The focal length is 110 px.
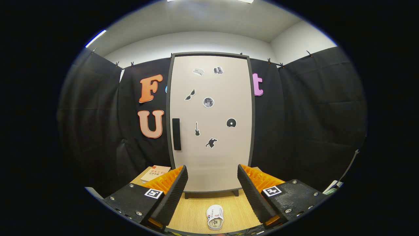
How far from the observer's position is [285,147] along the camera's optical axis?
3.359 ft

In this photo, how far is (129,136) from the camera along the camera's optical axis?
0.863m

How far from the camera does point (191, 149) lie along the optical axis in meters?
0.434

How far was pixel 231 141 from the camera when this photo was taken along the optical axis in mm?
446

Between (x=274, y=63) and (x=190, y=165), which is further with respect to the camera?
(x=274, y=63)

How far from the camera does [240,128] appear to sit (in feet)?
1.461

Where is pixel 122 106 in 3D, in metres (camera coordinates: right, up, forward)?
(-0.956, 0.199, 0.840)

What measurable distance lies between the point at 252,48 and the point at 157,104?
61.47 inches

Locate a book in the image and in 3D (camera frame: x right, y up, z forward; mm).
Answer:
[155,173], at (-410, -422, 621)

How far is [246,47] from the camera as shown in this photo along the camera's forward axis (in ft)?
3.646

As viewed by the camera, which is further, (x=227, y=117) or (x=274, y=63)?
(x=274, y=63)

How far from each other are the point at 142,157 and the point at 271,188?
47.65 inches

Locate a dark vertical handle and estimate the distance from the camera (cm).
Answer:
(177, 134), 41.0 cm

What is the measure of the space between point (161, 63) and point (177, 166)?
3.733 feet

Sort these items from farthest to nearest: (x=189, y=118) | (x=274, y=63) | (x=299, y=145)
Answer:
(x=274, y=63)
(x=299, y=145)
(x=189, y=118)

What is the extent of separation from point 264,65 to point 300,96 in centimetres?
62.6

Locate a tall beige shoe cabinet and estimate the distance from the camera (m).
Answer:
[211,157], 0.445 m

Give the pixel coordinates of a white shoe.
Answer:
(215, 216)

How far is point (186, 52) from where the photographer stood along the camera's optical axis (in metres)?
0.387

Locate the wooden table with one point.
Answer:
(193, 212)

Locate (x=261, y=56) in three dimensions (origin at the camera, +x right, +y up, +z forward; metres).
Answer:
(0.706, 1.077, 1.137)

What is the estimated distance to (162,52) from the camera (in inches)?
37.72
